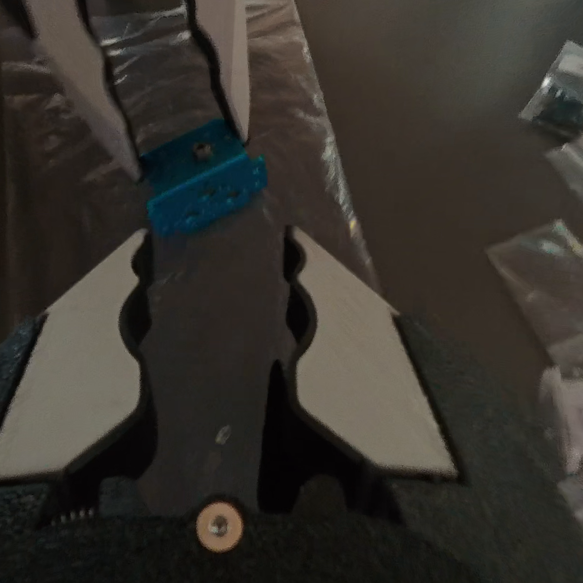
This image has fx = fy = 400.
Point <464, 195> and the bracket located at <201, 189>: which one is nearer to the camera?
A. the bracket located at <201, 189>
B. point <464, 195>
A. the bracket located at <201, 189>
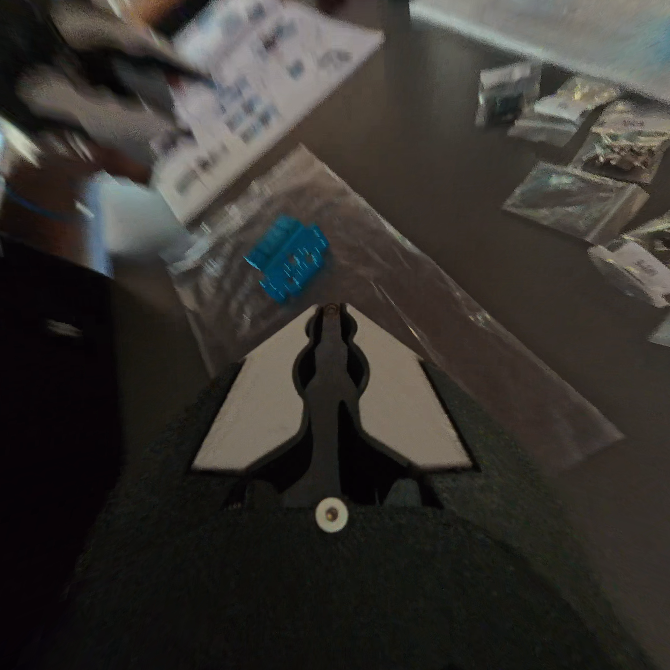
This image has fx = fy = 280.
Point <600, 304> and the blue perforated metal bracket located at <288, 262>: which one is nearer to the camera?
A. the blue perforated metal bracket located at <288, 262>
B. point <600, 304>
B. point <600, 304>
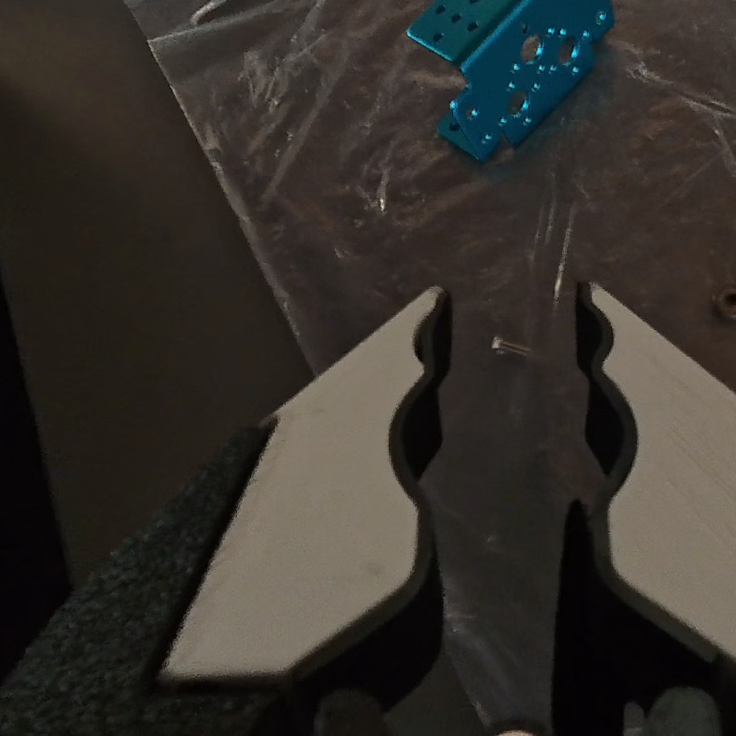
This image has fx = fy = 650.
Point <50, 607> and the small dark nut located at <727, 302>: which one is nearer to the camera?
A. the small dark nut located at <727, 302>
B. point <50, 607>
A. the small dark nut located at <727, 302>
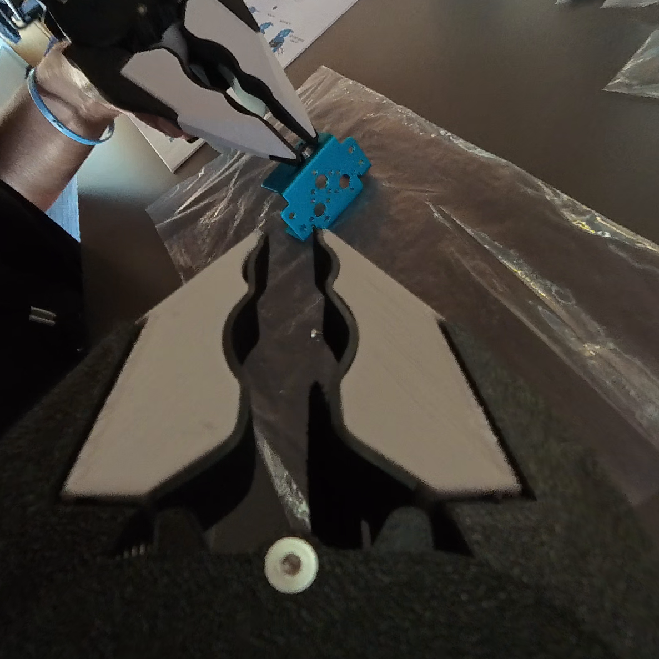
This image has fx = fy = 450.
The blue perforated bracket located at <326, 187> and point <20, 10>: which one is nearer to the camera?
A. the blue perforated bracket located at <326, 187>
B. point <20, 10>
A. the blue perforated bracket located at <326, 187>
